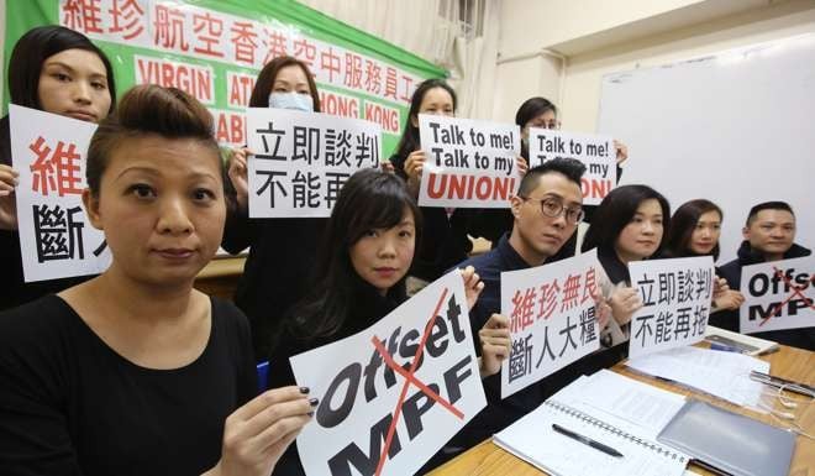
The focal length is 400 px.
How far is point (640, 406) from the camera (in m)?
1.159
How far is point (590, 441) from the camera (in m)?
0.935
